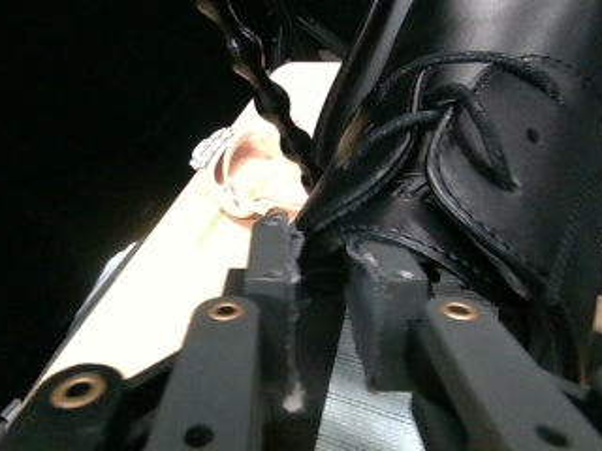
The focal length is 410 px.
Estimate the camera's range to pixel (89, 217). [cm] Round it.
108 cm

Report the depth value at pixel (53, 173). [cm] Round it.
98 cm

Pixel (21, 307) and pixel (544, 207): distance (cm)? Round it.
121 cm

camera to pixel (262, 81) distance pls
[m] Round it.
0.17 m

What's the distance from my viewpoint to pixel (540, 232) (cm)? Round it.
9 cm

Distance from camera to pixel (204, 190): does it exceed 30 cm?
Yes

